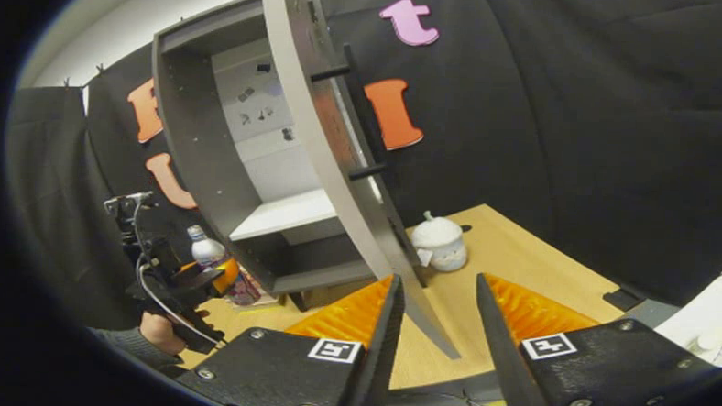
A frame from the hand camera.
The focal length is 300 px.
- Camera distance of the white lidded pot at column 439, row 243? Answer in mm.
= 840
- Where along the depth axis is the cabinet at column 211, row 149, counting from the camera? Answer in mm.
= 708
- The spot at column 462, row 104 vs the spot at column 276, row 278: is the first one nearer the camera?
= nope
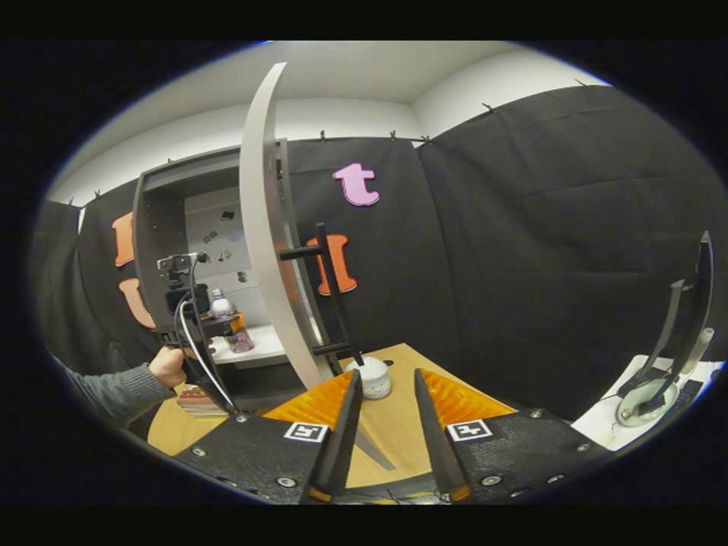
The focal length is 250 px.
- Camera distance of the spot at column 422, row 183? Answer in mm.
= 1230
- Where along the depth axis is the spot at column 459, row 171, counting from the camera? Answer in mm.
= 1066
- The spot at column 408, row 115 vs the spot at column 552, row 137: is the first one nearer the camera?
= nope
